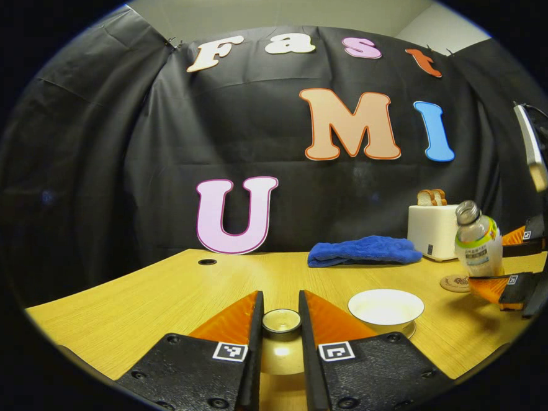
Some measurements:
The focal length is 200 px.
[INFO] Distance (the point at <249, 280>, the point at <295, 72>) (inches): 33
[INFO] the point at <419, 194> camera range (inches): 19
[INFO] the point at <161, 316> depth (inches): 8
[INFO] the point at <295, 72> depth (inches): 25
[INFO] less depth (the point at <308, 60> vs the point at <249, 280>): point at <249, 280>
[INFO] the point at <437, 163> observed depth (inches): 23
[INFO] range to the point at <132, 161> (inches): 23
